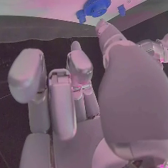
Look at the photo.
Distance of pixel (85, 9) relative to pixel (29, 0)? [mm] Return JSON. -> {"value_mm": 111}
Pixel (130, 4) and pixel (73, 16): distance? [mm] Return JSON. -> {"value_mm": 175}
Find the distance between pixel (130, 4) and the camera. [mm] Return JSON. -> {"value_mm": 221}
Report the depth value at pixel (123, 3). [mm] Return JSON. -> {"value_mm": 212}
Camera-to-pixel (85, 9) range? [mm] Return JSON. -> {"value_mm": 173}
Which of pixel (73, 16) or pixel (103, 16) is the shorter distance from the camera? Return JSON. -> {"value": "pixel (73, 16)"}
distance from camera to pixel (29, 0)? [mm] Return JSON. -> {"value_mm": 107}
